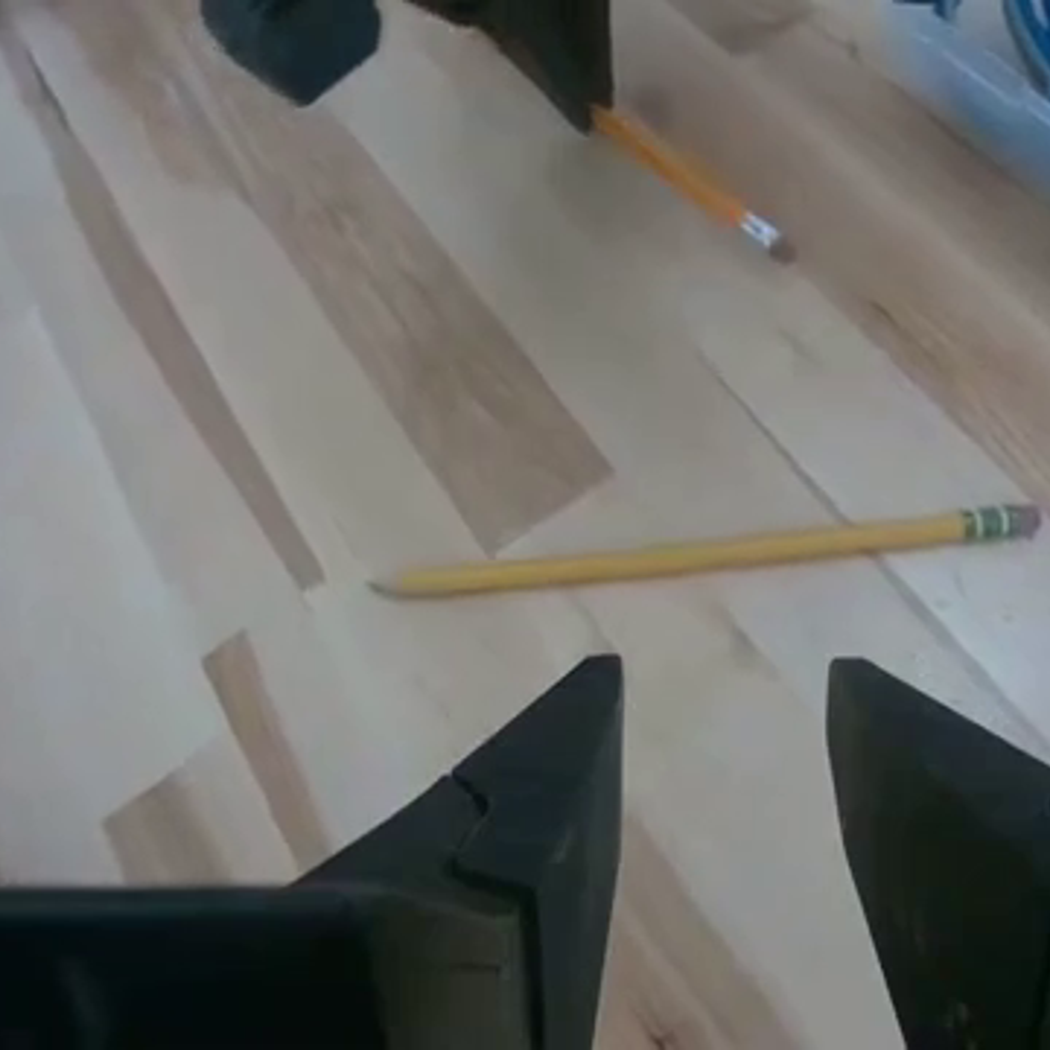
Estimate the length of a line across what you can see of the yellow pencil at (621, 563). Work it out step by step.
Actual span ≈ 19.1 cm
Endpoints: (378, 589), (1039, 519)
Span in pixels = √((1039 − 378)² + (589 − 519)²) = 665 px
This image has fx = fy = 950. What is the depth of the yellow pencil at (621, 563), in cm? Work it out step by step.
Depth = focal length × actual span / span in pixels = 950 × 19.1 / 665 = 27.3 cm
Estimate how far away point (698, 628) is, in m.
0.26
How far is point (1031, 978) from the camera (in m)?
0.06
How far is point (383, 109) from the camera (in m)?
0.37
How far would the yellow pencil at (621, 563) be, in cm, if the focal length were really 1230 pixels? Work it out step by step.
Depth = focal length × actual span / span in pixels = 1230 × 19.1 / 665 = 35.3 cm
